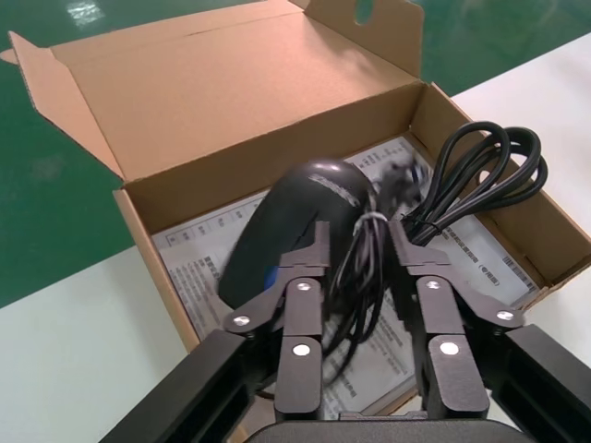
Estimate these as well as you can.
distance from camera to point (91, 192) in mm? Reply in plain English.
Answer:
I'd say 317 millimeters.
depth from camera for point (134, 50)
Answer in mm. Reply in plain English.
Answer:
Roughly 324 millimeters from the viewpoint.
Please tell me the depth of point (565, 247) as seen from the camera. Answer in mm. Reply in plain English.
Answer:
Estimated at 248 millimeters.
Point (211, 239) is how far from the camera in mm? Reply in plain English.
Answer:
Approximately 285 millimeters.
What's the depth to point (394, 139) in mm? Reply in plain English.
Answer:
339 millimeters.
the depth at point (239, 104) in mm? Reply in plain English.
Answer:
290 millimeters, roughly.
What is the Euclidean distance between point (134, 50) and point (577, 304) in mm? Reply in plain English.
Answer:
I'd say 384 millimeters.
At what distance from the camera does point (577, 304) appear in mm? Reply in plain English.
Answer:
It's about 270 millimeters away.
